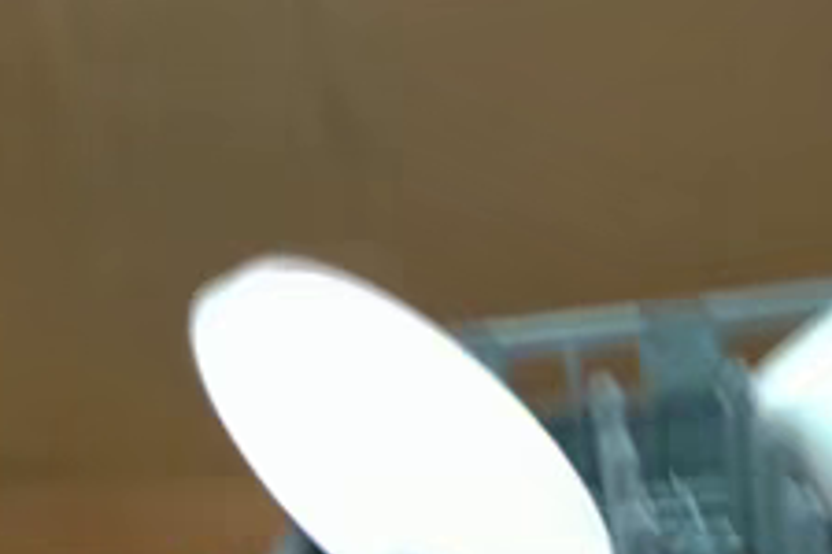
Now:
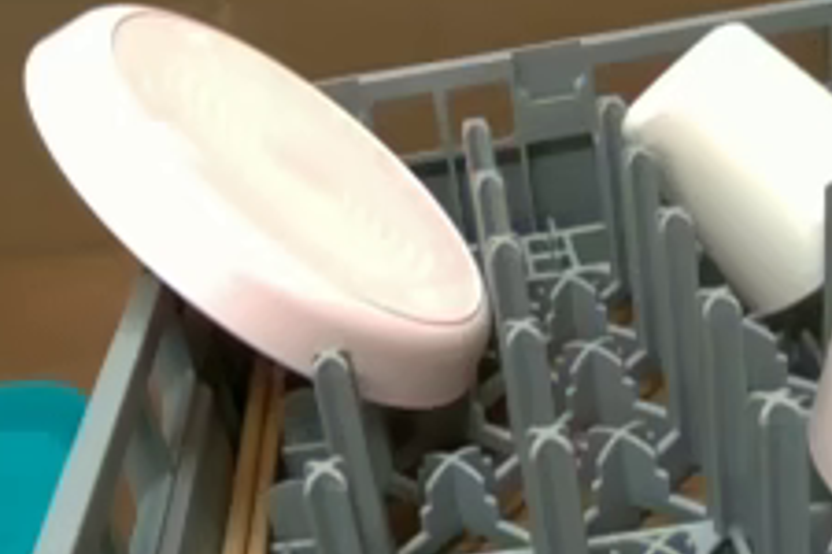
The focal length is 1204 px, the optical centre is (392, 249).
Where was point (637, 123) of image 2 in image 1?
[763, 394]
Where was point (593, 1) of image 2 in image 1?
[719, 261]
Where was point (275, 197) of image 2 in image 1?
[419, 459]
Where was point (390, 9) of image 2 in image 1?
[521, 259]
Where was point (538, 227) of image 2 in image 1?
[661, 482]
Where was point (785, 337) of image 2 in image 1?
out of view
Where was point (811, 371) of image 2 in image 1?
out of view
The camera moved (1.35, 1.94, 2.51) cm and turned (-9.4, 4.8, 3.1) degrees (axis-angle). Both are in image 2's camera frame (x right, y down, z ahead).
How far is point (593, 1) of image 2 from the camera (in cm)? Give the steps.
Same point in image 1: (719, 261)
Lens distortion: small
Corrected for the turn = (719, 261) rotated by (9.4, -4.8, -3.1) degrees = (611, 49)
Disparity in y = 49 - 1 = 48 px
Pixels from centre = 49 - 249 = -200 px
Depth = (focal length * move down - pixels from centre * move ahead) / disparity = (1204 * 1.94 - (-200) * 2.51) / 48 = (2335.76 - (-502)) / 48 = 2837.76 / 48 = 59.1 cm
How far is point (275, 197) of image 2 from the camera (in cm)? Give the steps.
Same point in image 1: (419, 459)
Lens distortion: small
Corrected for the turn = (419, 459) rotated by (9.4, -4.8, -3.1) degrees = (324, 260)
Disparity in y = 260 - 197 = 63 px
Pixels from centre = 260 - 249 = 11 px
Depth = (focal length * move down - pixels from centre * move ahead) / disparity = (1204 * 1.94 - 11 * 2.51) / 63 = (2335.76 - 27.61) / 63 = 2308.15 / 63 = 36.6 cm
